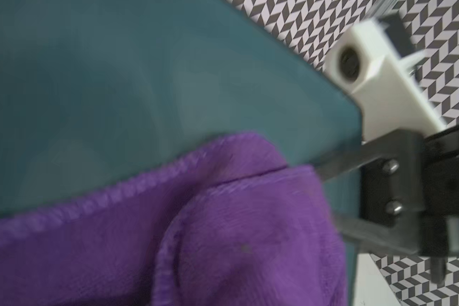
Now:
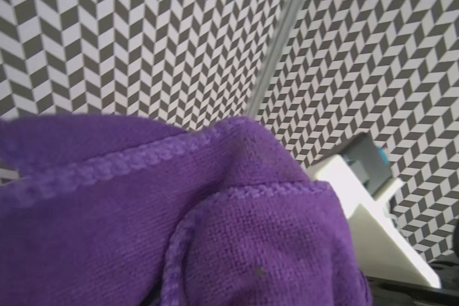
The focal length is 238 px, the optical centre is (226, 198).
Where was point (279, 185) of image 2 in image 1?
moved
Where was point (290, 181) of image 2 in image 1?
moved
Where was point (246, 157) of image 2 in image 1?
moved
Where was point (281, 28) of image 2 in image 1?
hidden
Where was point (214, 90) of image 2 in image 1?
hidden
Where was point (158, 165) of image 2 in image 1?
moved
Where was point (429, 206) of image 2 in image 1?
out of view
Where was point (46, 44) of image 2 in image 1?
out of view
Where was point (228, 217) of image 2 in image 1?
moved
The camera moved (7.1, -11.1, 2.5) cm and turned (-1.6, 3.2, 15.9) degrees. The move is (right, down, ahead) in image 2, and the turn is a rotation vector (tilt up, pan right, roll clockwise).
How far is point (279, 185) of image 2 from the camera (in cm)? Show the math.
Match in image 1: it moved, so can't triangulate
Depth by eye ≈ 7.0 cm
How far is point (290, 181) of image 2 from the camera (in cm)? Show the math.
Match in image 1: it moved, so can't triangulate
Depth by eye ≈ 7.4 cm
